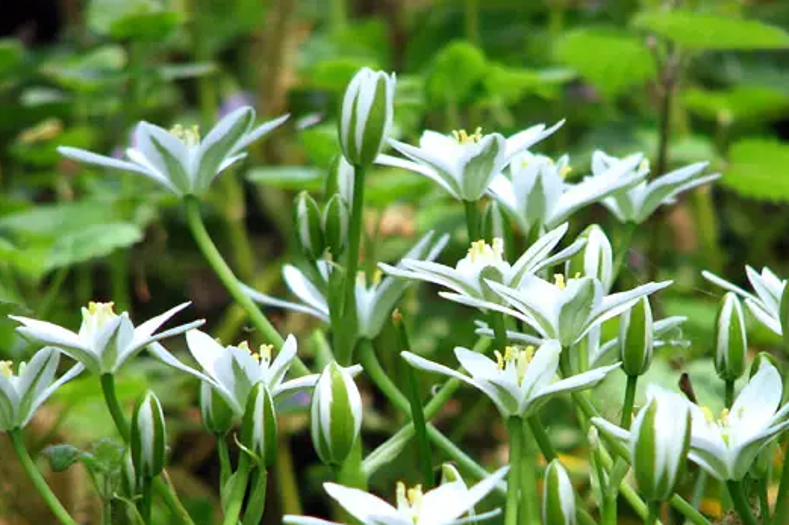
- camera to the green-striped flower bud at (661, 445) distance pls
Roughly is fine.
- about 294 mm
- Checking: how far is the star of bethlehem flower at (185, 152) from my camera right now? Roughly is fine.
- about 360 mm
- How far is point (350, 126) from where the picture was taken? Roughly is fine.
- about 336 mm
- Point (679, 444) vs point (529, 206): is the first one nearer the camera?
- yes
- What is the distance between the camera and point (149, 142)? Roughly is fine.
- about 360 mm
- How long would a straight line from the star of bethlehem flower at (185, 152) to the green-striped flower bud at (661, 445) be? Roughly is fine.
- about 118 mm
- what is distance between point (679, 444) and point (529, 206)
Roughly is fine.
- about 76 mm
